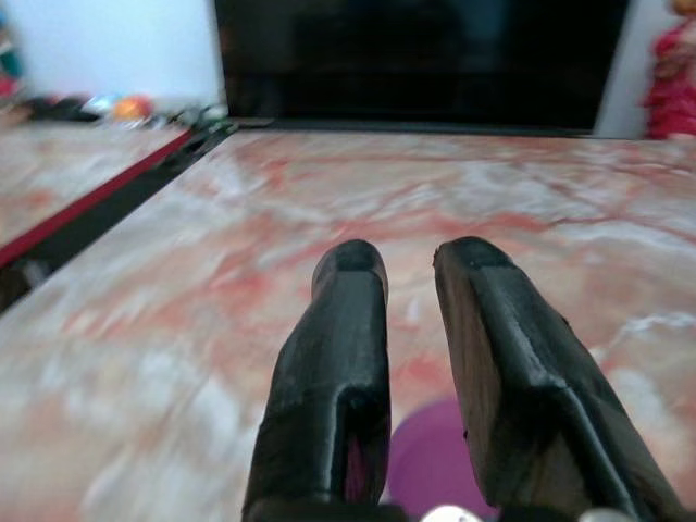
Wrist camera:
Input: Assess if the spot at pixel <40, 456> is at a larger distance from the camera than the spot at pixel <584, 243>. Write 1 for yes and 0 for no.
Output: 0
Input: Could you estimate how far the spot at pixel <85, 410> is from the camera?
Output: 269 mm
Input: Say which is nearer to the lens: the spot at pixel <296, 146> or the spot at pixel <687, 430>.
Output: The spot at pixel <687, 430>
Input: how much further back is the spot at pixel <674, 187> compared to the spot at pixel <252, 260>
Output: 159 mm
Input: What's the as-the-crow-flies distance from the spot at pixel <252, 260> to the spot at pixel <296, 146>?
Output: 422 mm
Input: The spot at pixel <584, 243> is how far from the spot at pixel <40, 456>?
Output: 481 mm
